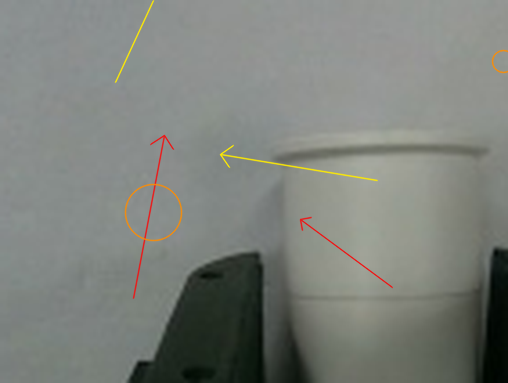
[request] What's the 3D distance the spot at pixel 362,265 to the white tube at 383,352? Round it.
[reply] 1 centimeter
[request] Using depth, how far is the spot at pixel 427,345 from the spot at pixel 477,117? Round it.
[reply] 4 centimeters
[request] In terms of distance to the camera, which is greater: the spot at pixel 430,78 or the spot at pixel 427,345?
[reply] the spot at pixel 430,78
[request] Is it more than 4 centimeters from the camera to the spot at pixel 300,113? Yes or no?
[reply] yes
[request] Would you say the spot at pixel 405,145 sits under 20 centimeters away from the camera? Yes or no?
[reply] yes
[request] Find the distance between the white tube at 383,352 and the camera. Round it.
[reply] 9 centimeters
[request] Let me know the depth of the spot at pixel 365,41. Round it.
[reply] 11 centimeters
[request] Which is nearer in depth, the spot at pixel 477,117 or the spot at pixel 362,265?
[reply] the spot at pixel 362,265
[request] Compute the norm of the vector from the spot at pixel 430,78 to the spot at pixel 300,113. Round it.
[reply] 2 centimeters
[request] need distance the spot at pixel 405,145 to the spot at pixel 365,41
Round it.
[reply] 3 centimeters
